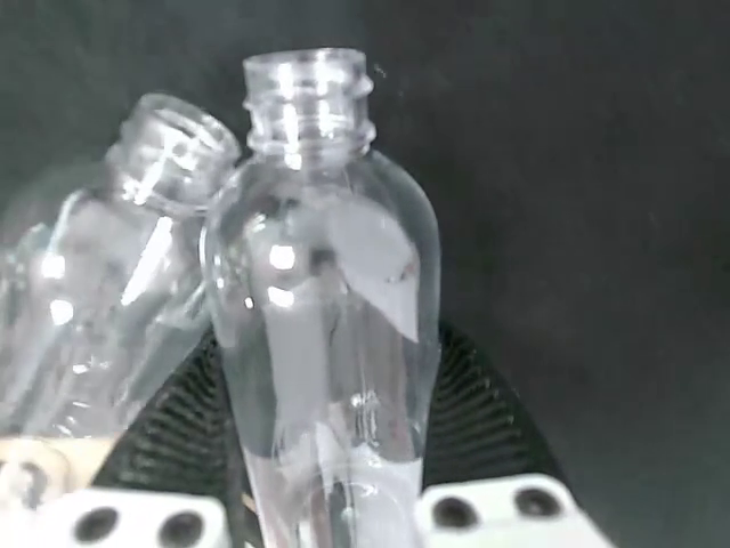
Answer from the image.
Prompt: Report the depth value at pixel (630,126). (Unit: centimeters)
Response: The depth is 10.8 centimeters.

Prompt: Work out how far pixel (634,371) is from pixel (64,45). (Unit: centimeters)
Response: Around 15.6 centimeters.

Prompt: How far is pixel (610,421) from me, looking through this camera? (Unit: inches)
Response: Roughly 5.8 inches.

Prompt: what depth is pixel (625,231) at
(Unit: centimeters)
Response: It's roughly 12.1 centimeters from the lens.

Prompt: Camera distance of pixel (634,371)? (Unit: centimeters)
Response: Depth: 13.9 centimeters.

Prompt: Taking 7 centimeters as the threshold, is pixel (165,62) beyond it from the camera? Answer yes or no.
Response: yes

